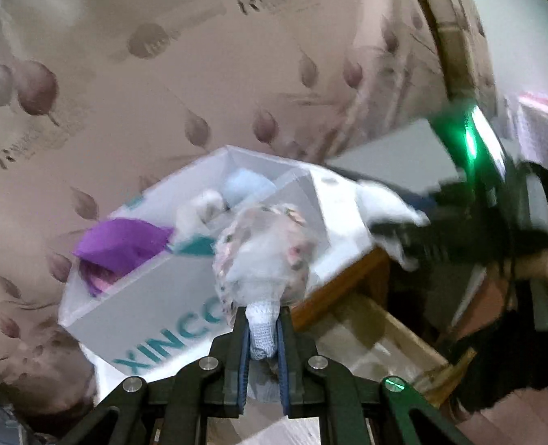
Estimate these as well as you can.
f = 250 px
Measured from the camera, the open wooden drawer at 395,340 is 385 mm away.
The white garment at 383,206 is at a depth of 250 mm.
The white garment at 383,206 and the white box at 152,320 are 273 mm apart.
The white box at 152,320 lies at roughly 226 mm from the camera.
